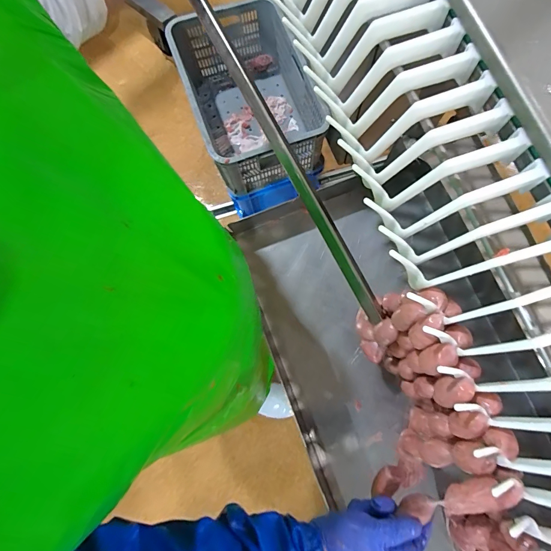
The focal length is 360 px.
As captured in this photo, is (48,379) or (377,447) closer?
(48,379)

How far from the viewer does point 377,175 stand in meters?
0.433

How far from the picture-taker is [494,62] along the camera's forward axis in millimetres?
346

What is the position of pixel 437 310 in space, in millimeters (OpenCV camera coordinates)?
(192, 40, 409)

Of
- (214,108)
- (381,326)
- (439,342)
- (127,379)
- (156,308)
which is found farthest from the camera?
(214,108)

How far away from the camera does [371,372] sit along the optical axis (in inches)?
26.87

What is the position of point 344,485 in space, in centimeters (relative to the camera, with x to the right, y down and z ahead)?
(12.8, 37.1, 66.8)

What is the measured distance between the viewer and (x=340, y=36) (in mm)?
444

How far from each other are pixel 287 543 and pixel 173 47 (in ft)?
3.980

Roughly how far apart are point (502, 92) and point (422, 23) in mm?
133

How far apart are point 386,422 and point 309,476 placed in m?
0.687

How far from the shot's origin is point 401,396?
2.203ft

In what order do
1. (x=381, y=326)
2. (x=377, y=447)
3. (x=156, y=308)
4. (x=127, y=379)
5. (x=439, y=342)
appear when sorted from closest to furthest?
1. (x=127, y=379)
2. (x=156, y=308)
3. (x=439, y=342)
4. (x=381, y=326)
5. (x=377, y=447)

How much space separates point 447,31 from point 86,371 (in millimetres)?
479

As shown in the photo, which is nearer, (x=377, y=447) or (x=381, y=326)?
(x=381, y=326)

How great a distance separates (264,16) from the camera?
108.6 cm

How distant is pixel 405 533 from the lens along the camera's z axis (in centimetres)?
41.8

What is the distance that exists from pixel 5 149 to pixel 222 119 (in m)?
1.161

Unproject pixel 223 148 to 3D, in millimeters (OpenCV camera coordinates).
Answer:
(-177, -448, 1230)

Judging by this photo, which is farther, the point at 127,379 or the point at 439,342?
the point at 439,342

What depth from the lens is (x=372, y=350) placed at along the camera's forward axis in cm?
56.2

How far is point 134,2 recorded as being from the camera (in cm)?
137.3

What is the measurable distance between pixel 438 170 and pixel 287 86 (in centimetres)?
105.2
